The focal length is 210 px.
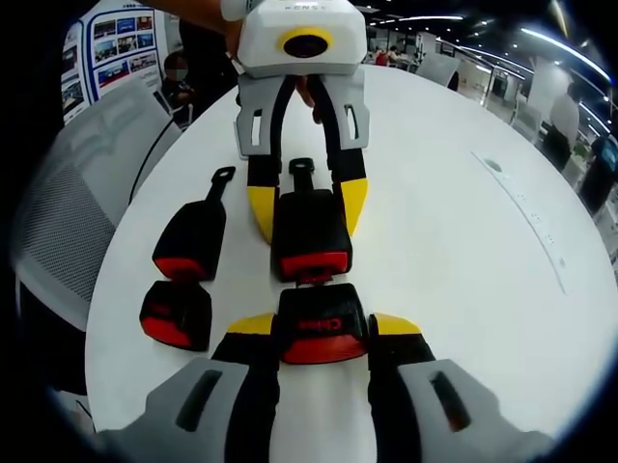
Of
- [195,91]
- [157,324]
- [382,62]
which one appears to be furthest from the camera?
[382,62]

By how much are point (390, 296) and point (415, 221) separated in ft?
0.269

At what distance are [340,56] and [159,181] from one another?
294 millimetres

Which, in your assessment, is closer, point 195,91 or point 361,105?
point 361,105

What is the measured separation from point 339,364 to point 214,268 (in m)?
0.115

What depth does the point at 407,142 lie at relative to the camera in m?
0.281

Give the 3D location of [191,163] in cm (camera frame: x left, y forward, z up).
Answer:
(18.8, 26.0, 9.7)

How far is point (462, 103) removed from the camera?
580mm

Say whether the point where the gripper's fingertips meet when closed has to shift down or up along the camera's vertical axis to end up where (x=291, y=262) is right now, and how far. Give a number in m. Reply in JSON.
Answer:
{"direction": "up", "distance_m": 0.039}

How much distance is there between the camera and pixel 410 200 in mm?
196

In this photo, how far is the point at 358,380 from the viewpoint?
0.321 ft

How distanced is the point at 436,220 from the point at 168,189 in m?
0.329

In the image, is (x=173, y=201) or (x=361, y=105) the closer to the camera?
(x=361, y=105)

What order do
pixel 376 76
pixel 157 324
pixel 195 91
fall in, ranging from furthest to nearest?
pixel 195 91, pixel 376 76, pixel 157 324

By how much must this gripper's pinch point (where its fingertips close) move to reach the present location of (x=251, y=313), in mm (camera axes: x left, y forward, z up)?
(48, 3, 2)

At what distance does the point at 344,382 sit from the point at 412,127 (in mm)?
403

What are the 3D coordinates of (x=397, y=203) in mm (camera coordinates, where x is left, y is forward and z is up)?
(-83, 193, 24)

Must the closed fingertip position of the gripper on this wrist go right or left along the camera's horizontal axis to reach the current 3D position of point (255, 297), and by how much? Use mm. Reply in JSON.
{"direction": "left", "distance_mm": 47}

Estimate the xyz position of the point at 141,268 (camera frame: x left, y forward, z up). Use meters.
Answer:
(0.174, 0.146, -0.042)

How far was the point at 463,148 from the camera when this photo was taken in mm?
290

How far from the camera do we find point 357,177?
0.152 metres

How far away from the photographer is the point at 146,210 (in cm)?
20.0

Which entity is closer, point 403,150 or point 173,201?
point 173,201

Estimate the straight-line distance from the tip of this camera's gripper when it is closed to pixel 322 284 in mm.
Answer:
25

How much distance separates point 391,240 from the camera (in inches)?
6.49

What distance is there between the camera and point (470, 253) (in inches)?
5.97

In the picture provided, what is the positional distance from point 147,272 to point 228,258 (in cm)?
9.4
